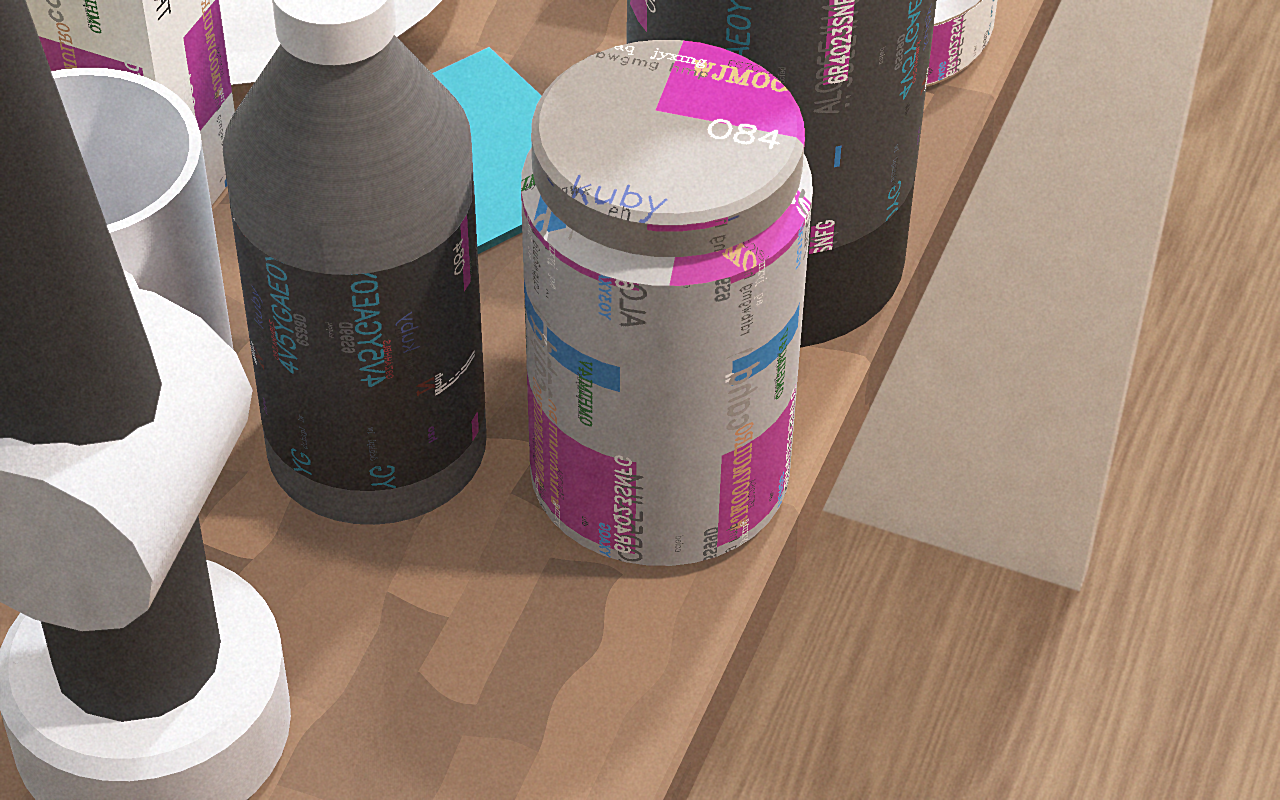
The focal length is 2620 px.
* **sensor-to-bottle @ column 358, row 266 distance:** 67.0 centimetres.
* **the spot at column 608, row 421 distance from the bottle @ column 358, row 266:** 7.8 centimetres.
* **the spot at column 132, row 741 / the jar @ column 664, row 298 distance:** 17.3 centimetres.
* **measured depth of the jar @ column 664, row 298:** 65.1 centimetres.
* **estimated depth of the spot at column 494, row 565:** 73.7 centimetres.
* **the spot at column 608, row 421 depth estimate:** 69.0 centimetres.
* **closer to viewer the spot at column 132, row 741 vs the spot at column 16, row 171:** The spot at column 16, row 171.
